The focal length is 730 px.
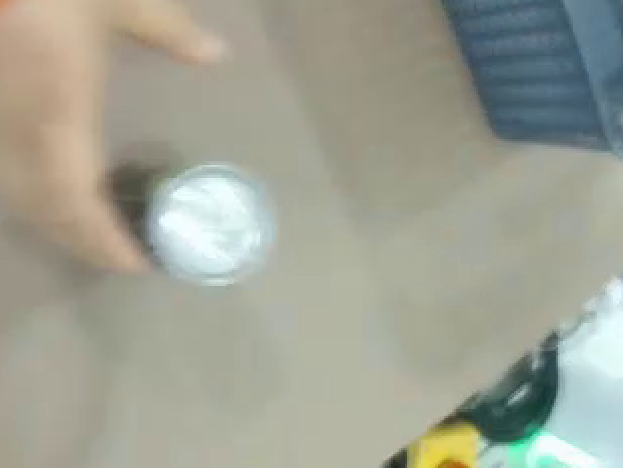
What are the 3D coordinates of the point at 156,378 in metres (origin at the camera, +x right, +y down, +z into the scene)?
(-0.100, 0.093, 0.458)

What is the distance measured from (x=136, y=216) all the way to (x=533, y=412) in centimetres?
53.8

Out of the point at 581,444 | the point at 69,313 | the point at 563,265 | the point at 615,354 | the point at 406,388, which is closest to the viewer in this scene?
the point at 69,313

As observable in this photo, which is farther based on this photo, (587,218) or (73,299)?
(587,218)

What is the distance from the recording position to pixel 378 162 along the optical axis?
529mm

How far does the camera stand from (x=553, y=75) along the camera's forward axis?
0.49 metres

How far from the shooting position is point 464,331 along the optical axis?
582 millimetres

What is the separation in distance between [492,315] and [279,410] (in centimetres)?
20.6

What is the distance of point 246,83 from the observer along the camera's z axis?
0.47 metres

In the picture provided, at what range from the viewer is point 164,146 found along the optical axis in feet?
1.48

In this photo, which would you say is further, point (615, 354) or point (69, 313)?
point (615, 354)

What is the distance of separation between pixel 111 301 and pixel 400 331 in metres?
0.22

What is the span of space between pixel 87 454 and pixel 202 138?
21.8 cm

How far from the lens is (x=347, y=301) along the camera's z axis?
52.5 centimetres

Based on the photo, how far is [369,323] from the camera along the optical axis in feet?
1.76

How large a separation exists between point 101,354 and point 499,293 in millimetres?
331

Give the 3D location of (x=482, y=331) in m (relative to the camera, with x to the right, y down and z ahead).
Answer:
(0.144, 0.078, 0.592)

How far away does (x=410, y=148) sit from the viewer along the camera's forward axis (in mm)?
542

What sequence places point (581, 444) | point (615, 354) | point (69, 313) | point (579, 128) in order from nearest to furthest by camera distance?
point (69, 313)
point (579, 128)
point (581, 444)
point (615, 354)

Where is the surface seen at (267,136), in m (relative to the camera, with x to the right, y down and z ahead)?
(-0.029, -0.066, 0.485)

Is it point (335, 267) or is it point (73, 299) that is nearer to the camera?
point (73, 299)

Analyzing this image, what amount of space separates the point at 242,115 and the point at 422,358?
9.25 inches

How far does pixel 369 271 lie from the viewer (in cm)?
53.2
